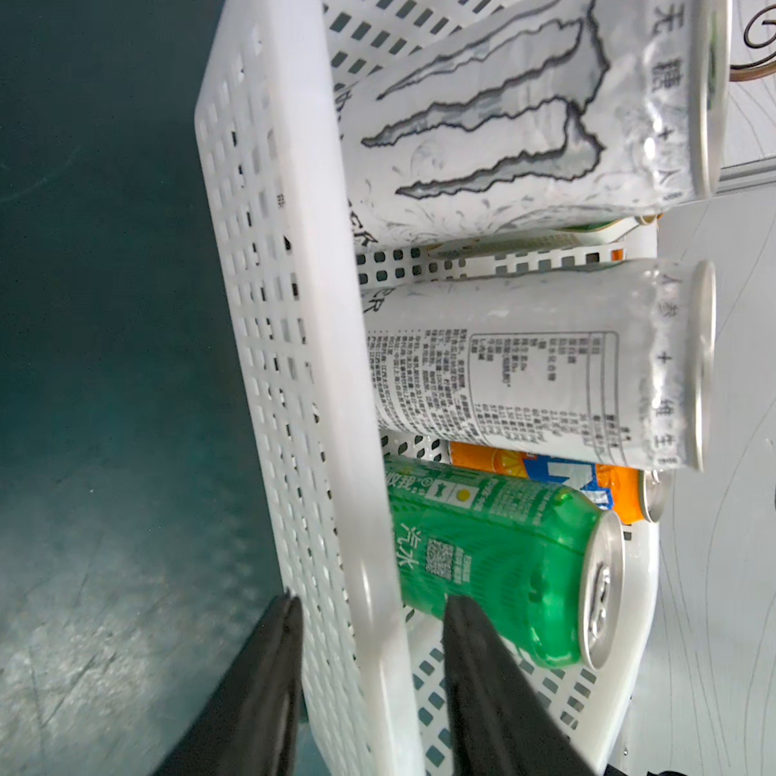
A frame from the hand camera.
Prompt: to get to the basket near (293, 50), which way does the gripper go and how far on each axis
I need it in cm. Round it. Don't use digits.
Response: one centimetre to the left, ten centimetres up, two centimetres forward

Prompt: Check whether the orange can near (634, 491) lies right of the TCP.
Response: yes

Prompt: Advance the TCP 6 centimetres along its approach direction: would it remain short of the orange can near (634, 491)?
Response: yes

